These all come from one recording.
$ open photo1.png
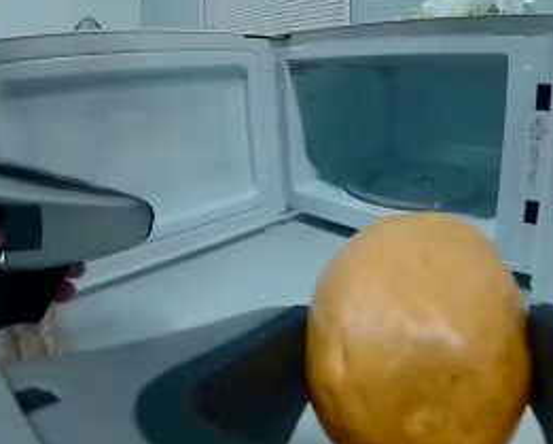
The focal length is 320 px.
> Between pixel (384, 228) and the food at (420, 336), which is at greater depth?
pixel (384, 228)
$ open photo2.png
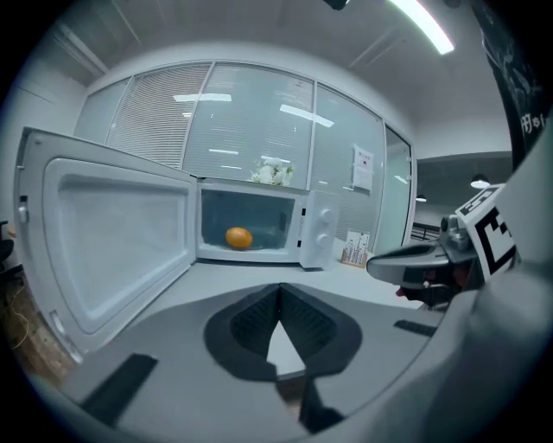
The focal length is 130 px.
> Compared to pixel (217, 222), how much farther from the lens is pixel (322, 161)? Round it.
0.74 m
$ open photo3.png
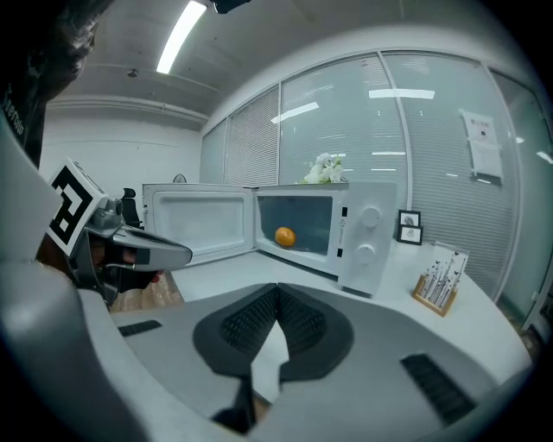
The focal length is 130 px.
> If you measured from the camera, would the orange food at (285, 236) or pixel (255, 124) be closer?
the orange food at (285, 236)
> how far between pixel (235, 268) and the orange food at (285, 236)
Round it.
0.18 m
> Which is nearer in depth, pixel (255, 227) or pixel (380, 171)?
pixel (255, 227)
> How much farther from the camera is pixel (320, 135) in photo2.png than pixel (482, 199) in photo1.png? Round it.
0.75 m
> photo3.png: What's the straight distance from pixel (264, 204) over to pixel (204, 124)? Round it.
3.17 m
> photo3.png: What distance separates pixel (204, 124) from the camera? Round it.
2.32 m
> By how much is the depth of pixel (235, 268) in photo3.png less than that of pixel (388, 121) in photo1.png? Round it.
0.18 m
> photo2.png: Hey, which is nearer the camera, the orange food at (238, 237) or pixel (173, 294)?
pixel (173, 294)
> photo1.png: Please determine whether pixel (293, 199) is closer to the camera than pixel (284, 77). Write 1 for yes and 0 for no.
0
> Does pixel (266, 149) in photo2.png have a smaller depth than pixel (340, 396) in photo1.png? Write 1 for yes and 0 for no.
0
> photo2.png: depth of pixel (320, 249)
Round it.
0.39 m
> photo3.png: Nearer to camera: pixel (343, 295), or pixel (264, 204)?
pixel (343, 295)
